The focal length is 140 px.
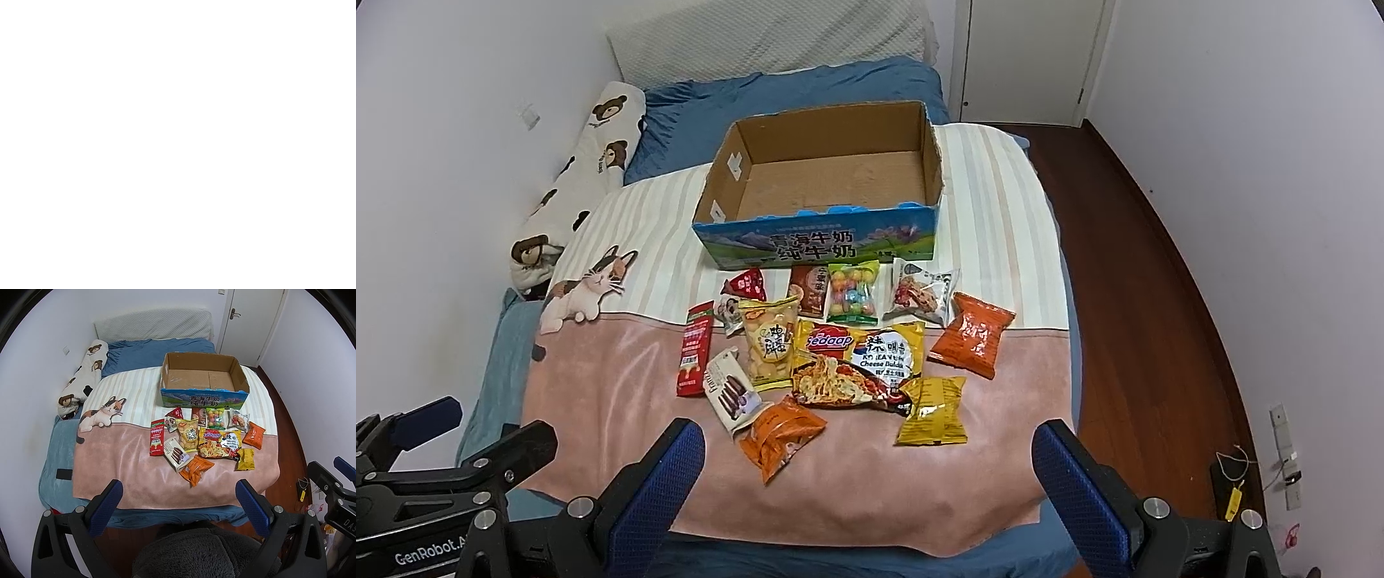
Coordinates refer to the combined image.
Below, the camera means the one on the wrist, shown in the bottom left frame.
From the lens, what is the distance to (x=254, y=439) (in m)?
0.472

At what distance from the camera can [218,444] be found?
472 millimetres

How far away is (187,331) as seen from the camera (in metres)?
1.349

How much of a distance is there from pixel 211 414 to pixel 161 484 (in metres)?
0.325

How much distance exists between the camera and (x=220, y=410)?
526 millimetres

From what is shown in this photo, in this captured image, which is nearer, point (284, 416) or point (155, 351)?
point (155, 351)

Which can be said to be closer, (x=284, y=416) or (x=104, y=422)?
(x=104, y=422)

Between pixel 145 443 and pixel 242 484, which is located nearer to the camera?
pixel 242 484

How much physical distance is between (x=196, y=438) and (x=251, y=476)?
0.259m

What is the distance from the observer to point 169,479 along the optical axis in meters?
0.462

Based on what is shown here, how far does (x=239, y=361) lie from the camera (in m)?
1.863

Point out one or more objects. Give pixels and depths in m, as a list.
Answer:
- bed (133, 462): 0.478 m
- empty cardboard box (203, 382): 0.589 m

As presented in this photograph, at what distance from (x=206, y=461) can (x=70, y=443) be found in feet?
2.970

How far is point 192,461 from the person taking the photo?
44.9 centimetres

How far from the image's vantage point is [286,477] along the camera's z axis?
46.75 inches

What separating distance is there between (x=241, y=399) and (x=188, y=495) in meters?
0.403

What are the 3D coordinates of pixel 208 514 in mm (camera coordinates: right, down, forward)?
(162, 408, 651)

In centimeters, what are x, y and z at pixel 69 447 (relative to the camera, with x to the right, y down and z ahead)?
(-76.1, 5.9, 73.3)
